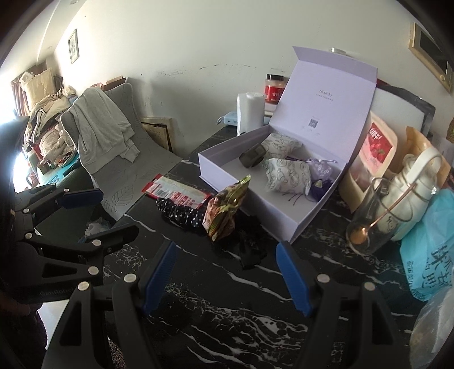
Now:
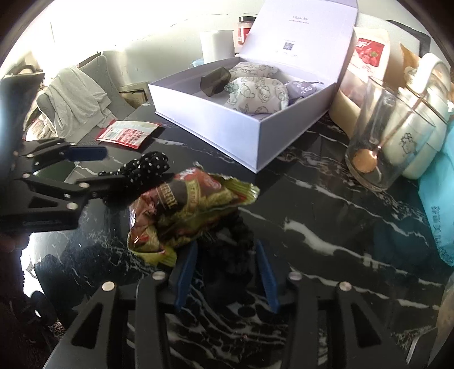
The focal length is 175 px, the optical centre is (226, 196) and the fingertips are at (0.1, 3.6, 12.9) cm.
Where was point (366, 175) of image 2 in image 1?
[358, 245]
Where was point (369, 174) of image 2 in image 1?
[360, 245]
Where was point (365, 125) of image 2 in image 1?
[365, 206]
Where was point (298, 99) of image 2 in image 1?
[318, 182]
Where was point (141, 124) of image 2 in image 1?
[190, 190]
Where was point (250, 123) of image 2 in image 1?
[292, 222]
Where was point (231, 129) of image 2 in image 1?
[274, 219]
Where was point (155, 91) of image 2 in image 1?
[203, 162]
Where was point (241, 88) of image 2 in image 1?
[277, 173]
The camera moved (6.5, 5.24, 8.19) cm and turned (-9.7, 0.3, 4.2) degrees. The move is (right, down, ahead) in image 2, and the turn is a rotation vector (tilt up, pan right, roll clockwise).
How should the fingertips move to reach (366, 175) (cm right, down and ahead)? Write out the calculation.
Match in image 1: (358, 245)
Lens distortion: too large to triangulate
Depth: about 14.6 cm
Right of the camera: about 15.5 cm
Down from the camera: about -2.3 cm
From the fingertips = (right, down, depth) - fingertips = (15.5, -2.3, 14.6) - (0.1, 3.6, 12.9) = (15.4, -5.9, 1.7) cm
If I closed now, would that point be between the fingertips? no
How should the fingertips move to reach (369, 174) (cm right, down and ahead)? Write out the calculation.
Match in image 1: (360, 245)
Lens distortion: too large to triangulate
Depth: about 14.4 cm
Right of the camera: about 15.8 cm
Down from the camera: about -2.3 cm
From the fingertips = (right, down, depth) - fingertips = (15.8, -2.3, 14.4) - (0.1, 3.6, 12.9) = (15.7, -5.9, 1.5) cm
If I closed now, would that point be between the fingertips? no
